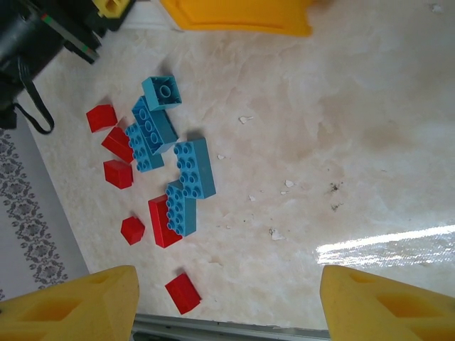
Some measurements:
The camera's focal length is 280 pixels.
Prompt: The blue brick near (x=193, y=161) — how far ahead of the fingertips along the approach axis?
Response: 0.204 m from the fingertips.

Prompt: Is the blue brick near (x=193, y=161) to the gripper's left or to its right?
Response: Left, that's it.

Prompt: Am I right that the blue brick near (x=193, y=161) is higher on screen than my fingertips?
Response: Yes.

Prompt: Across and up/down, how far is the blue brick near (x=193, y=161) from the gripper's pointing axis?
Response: It's 0.036 m to the left and 0.045 m down in the gripper's frame.

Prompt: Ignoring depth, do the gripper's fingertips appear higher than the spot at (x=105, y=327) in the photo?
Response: Yes.

